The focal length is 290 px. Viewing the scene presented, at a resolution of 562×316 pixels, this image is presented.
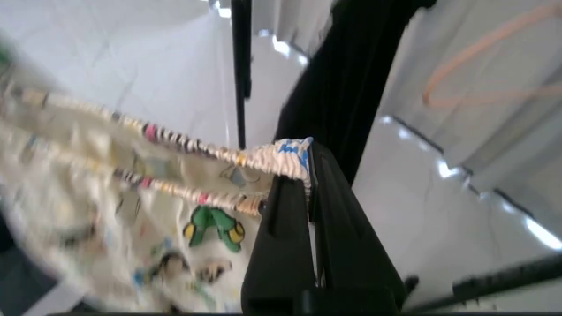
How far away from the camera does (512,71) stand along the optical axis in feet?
2.98

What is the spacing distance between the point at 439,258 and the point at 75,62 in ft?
6.41

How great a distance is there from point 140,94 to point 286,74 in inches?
30.07

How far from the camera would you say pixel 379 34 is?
414 mm

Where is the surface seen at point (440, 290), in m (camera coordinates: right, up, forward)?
(0.572, -0.476, 1.014)

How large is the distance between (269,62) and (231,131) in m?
0.53

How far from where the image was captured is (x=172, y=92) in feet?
4.73

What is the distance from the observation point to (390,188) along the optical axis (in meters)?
1.23

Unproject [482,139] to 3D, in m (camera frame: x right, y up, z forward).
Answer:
(0.776, 0.073, 1.094)

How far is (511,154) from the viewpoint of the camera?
1.05 m

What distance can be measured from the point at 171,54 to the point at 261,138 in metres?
0.76

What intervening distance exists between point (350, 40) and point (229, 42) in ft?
4.69

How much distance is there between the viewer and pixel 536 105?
91.0 centimetres

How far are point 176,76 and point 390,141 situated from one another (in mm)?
1140

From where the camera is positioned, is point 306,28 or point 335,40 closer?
point 335,40

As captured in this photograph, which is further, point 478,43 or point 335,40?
point 478,43

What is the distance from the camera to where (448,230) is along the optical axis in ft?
3.75

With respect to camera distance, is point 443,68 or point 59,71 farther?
point 59,71

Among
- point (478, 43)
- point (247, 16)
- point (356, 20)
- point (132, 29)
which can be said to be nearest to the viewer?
point (356, 20)

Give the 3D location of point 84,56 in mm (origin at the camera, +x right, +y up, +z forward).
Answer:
(-1063, 548, 1531)

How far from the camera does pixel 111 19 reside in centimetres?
172.4

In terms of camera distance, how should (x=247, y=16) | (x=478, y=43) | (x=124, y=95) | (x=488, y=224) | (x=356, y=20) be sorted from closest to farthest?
(x=356, y=20)
(x=247, y=16)
(x=478, y=43)
(x=488, y=224)
(x=124, y=95)

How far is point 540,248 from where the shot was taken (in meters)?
1.13
